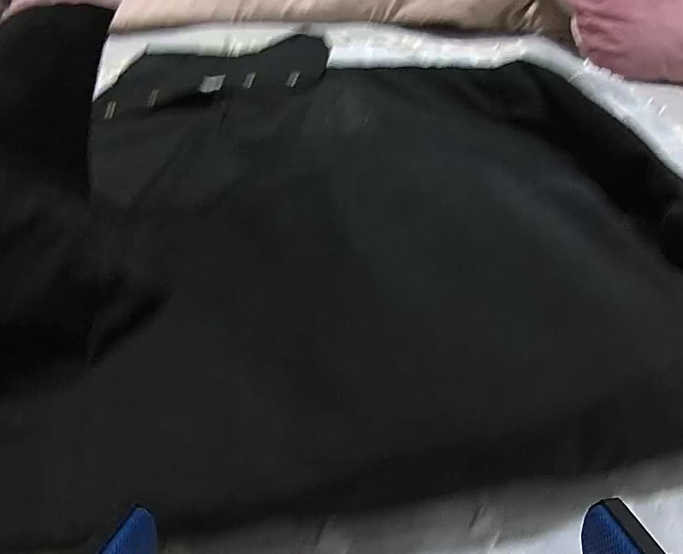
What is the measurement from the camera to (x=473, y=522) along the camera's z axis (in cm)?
19.3

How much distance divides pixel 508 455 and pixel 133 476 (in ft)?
0.470

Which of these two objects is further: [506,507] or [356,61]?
[356,61]

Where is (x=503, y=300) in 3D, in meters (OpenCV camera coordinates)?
(0.070, 0.009, 0.215)

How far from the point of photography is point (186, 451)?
7.09 inches

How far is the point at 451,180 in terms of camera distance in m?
0.264

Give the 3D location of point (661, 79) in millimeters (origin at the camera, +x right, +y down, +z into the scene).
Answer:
(479, -327, 637)

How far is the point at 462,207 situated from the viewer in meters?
0.249

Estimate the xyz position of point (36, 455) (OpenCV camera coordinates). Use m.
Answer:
(-0.128, 0.068, 0.176)

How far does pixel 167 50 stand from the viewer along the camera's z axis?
55.9 cm

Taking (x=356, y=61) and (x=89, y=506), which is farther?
(x=356, y=61)

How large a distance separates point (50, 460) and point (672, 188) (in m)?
0.366

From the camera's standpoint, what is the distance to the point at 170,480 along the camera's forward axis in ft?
0.560

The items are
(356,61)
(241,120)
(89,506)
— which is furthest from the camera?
(356,61)

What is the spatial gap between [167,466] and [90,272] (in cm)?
9.5

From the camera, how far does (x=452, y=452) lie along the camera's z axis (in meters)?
0.177

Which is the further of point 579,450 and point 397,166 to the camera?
point 397,166

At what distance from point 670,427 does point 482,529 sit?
3.77 inches

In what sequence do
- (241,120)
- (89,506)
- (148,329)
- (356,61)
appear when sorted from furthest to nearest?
(356,61)
(241,120)
(148,329)
(89,506)

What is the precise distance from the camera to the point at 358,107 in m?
0.435

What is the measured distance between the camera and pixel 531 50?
63.5 cm

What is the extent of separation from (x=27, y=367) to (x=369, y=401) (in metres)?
0.154

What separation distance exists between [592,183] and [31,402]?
1.241 feet
